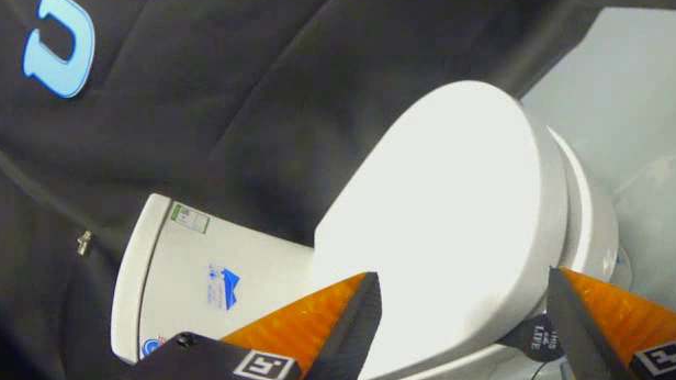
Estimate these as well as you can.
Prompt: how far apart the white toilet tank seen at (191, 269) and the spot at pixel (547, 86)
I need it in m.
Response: roughly 0.975 m

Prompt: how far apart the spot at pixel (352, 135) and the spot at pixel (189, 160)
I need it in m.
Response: roughly 0.502 m

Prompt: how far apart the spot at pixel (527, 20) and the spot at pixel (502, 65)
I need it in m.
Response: roughly 0.171 m

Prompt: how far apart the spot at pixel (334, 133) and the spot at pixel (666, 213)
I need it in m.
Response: roughly 0.824 m

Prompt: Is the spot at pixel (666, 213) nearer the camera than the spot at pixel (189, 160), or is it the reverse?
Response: the spot at pixel (666, 213)

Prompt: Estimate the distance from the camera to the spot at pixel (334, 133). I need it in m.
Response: roughly 0.986 m

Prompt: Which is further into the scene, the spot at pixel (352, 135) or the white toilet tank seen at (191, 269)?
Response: the spot at pixel (352, 135)

